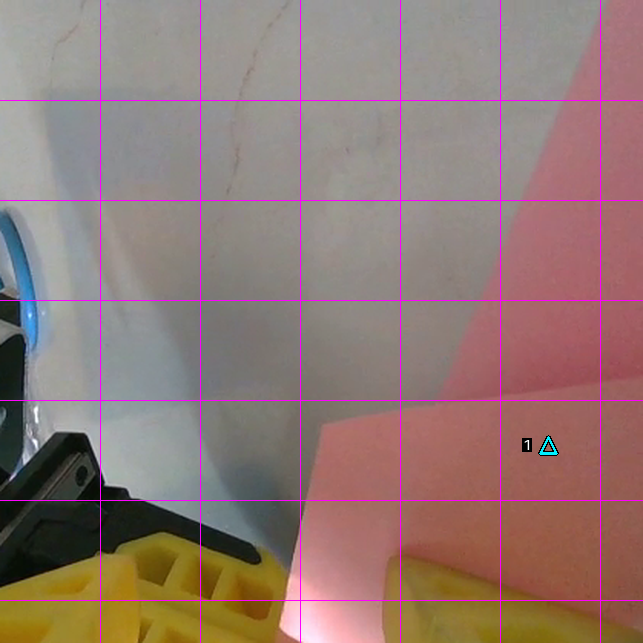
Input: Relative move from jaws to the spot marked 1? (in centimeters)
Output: 4.5 centimeters to the right / 1.9 centimeters up / 1.1 centimeters forward
